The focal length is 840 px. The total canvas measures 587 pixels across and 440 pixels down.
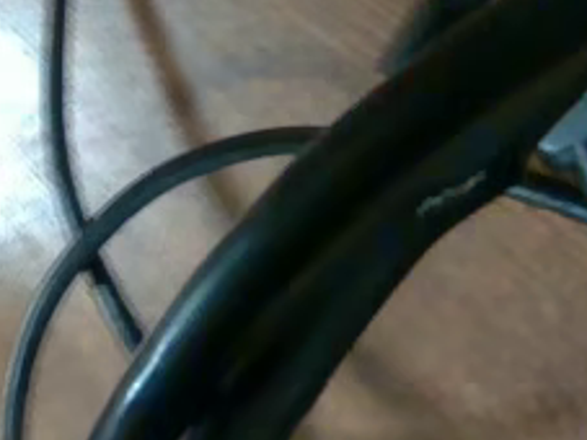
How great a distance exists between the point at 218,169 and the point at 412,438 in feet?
0.229

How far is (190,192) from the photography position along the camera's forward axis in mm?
199

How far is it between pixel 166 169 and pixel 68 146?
34 millimetres

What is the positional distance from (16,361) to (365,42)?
0.385ft

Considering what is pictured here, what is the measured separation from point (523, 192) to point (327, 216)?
4.34 inches

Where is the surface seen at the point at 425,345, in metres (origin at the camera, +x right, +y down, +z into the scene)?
(0.024, 0.024, 0.178)

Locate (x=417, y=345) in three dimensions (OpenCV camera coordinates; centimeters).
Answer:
(2.3, 2.5, 17.8)

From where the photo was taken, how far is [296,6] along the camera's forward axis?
0.192 m

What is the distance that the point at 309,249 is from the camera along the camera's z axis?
0.222ft

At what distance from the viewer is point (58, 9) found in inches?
8.46

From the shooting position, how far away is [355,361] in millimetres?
183

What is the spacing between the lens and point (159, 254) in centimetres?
20.2

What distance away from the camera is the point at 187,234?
199mm

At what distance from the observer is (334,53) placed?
0.615 ft

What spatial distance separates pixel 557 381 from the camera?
0.169 m

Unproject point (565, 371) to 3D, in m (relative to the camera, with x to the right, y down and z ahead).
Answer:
(0.047, 0.027, 0.168)
